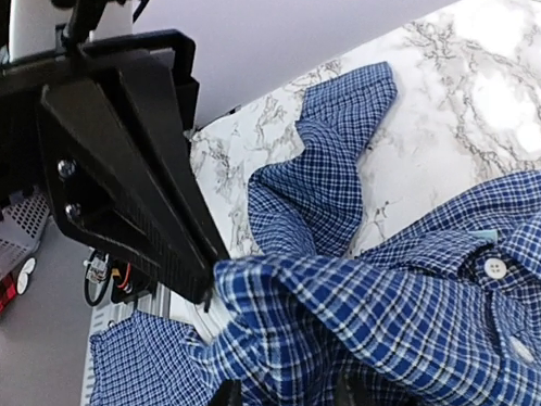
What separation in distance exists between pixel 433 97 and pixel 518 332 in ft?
0.828

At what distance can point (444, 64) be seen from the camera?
0.338 m

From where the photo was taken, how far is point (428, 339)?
0.098 m

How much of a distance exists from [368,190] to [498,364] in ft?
0.694

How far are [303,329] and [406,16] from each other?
0.507 m

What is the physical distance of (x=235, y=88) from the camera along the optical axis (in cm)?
54.2

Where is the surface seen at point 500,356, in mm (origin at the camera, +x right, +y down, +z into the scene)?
(78, 53, 104)

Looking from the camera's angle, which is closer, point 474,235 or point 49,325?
point 474,235

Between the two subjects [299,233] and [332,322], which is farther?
[299,233]

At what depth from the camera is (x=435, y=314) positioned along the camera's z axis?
0.106 meters

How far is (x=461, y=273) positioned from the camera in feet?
0.537

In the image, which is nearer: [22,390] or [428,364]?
[428,364]

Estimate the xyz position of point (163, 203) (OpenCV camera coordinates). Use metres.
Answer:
(-0.030, 0.000, 0.102)

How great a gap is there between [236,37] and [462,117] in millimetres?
331

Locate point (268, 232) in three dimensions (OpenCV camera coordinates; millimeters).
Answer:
(-1, 22, 276)

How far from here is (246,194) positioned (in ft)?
1.254

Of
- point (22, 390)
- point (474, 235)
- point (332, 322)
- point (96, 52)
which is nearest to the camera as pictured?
point (332, 322)

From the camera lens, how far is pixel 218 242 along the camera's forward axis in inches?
4.17

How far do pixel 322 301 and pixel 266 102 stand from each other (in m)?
0.412

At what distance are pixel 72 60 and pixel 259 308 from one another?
0.103 metres

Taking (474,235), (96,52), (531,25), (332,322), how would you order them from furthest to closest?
(531,25)
(474,235)
(96,52)
(332,322)

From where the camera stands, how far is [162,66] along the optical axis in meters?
0.124

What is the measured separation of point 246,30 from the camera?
1.578ft
